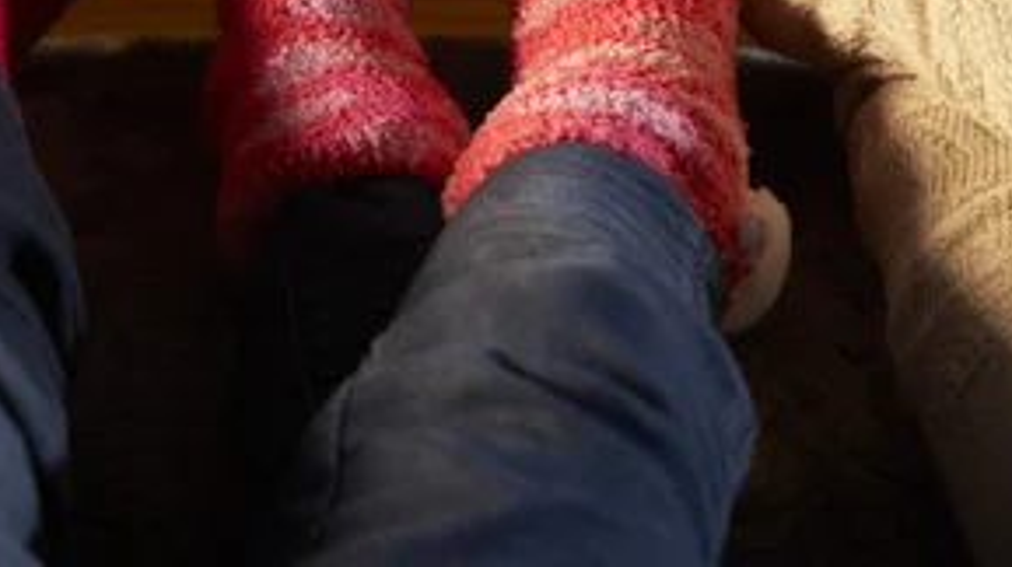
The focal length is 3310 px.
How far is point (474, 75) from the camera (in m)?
1.291
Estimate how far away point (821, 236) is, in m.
1.194
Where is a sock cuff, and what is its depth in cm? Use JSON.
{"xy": [625, 134], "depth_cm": 105.8}
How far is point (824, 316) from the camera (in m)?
1.155
